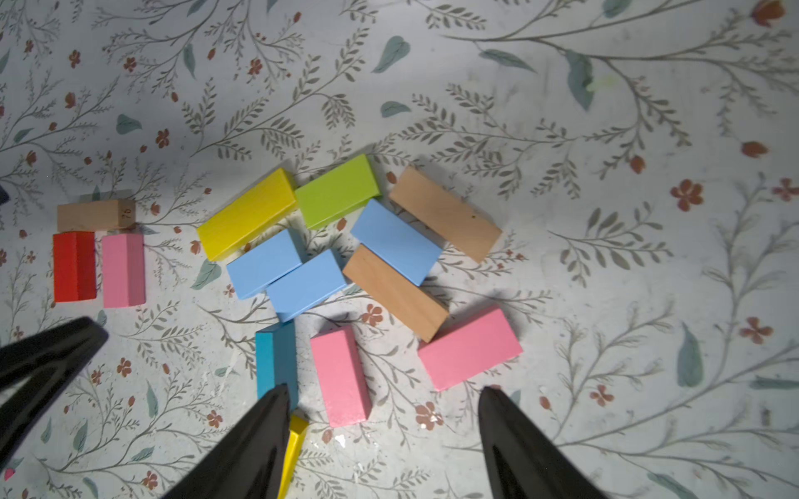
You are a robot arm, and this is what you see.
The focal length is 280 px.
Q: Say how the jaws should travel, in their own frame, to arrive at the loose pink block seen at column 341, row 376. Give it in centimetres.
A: left: 3.4 centimetres; down: 7.9 centimetres; forward: 7.6 centimetres
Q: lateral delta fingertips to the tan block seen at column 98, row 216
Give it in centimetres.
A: left: 26.4 centimetres
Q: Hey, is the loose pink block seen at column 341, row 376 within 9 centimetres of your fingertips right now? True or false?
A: false
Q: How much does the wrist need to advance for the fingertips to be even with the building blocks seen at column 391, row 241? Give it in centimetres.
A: 11.1 centimetres
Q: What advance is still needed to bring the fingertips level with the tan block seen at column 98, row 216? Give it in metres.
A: 0.172 metres
